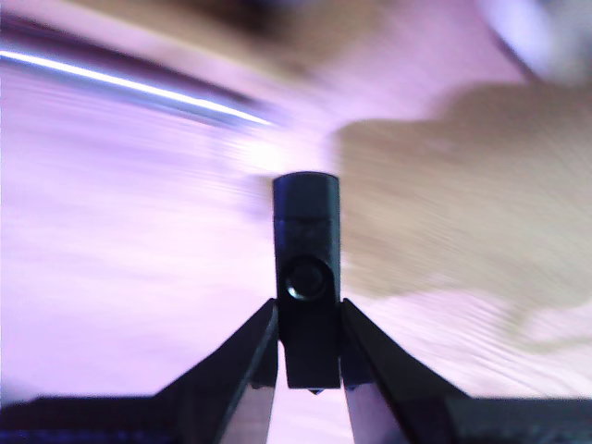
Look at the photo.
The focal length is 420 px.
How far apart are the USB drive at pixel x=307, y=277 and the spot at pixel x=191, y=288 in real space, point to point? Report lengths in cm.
8.4 centimeters
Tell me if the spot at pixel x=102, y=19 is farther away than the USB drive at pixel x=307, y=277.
Yes.
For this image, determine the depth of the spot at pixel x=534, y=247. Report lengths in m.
Depth: 0.156 meters.
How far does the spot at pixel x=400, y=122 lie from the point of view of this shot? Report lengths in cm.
It's 14.9 centimeters away.
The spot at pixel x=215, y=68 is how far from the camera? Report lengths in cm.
Roughly 15.3 centimeters from the viewpoint.
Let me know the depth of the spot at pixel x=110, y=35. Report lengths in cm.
Its depth is about 15.5 centimeters.
